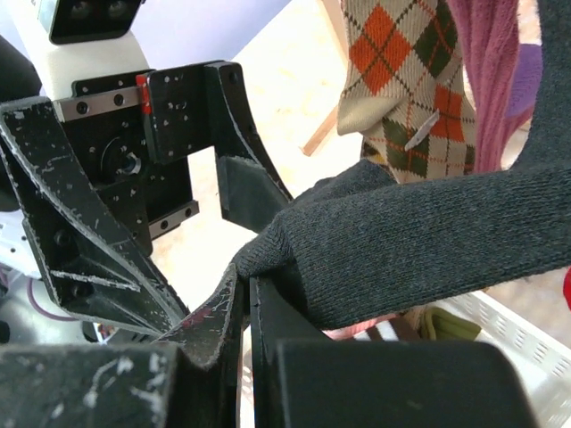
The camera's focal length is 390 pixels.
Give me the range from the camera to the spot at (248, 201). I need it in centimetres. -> 23.6
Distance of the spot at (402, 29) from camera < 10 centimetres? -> No
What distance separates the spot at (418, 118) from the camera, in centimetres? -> 25.5
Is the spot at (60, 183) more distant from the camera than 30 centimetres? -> No
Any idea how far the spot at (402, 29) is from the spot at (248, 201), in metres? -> 0.127
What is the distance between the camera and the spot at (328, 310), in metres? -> 0.109
